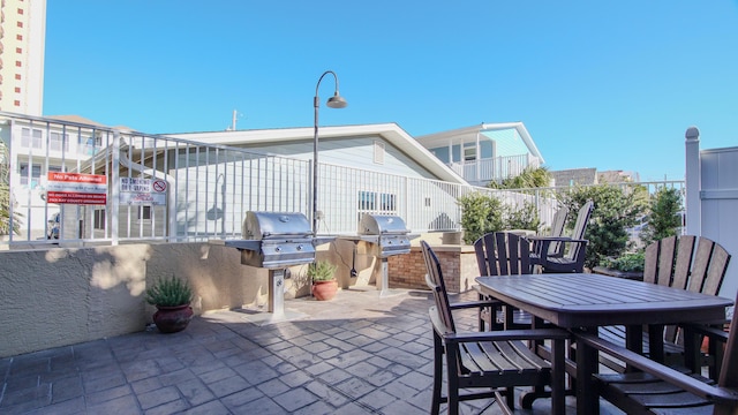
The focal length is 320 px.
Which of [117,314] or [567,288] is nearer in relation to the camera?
[567,288]

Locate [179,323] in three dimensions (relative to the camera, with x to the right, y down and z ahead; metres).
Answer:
(-2.15, 1.31, 3.57)

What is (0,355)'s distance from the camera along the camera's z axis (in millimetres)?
2869

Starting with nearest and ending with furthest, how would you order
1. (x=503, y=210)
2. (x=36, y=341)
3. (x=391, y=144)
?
1. (x=36, y=341)
2. (x=503, y=210)
3. (x=391, y=144)

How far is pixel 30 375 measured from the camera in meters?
2.56

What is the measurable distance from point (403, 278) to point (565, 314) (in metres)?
5.01

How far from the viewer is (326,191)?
6035mm

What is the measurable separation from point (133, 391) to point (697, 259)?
4.15 m

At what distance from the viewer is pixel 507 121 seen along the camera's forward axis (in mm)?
16859

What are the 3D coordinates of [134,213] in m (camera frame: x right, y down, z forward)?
(-4.81, 0.13, 6.48)

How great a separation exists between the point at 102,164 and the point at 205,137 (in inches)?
69.4

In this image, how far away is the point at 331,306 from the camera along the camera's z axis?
15.8 ft

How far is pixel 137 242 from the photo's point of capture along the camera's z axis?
13.9 ft

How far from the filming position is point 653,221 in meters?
5.45

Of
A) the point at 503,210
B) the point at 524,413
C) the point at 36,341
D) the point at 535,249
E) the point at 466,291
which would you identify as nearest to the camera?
the point at 524,413

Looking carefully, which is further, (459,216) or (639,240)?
(459,216)

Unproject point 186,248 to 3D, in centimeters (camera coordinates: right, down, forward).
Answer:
(-237, 53, 410)

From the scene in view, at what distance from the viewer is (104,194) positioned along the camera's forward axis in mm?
3381

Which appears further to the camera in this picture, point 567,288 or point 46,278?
point 46,278

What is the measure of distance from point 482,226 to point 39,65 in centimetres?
1555

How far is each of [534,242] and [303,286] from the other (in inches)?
150

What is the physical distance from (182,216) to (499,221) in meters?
6.60

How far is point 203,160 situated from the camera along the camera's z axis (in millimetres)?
5930
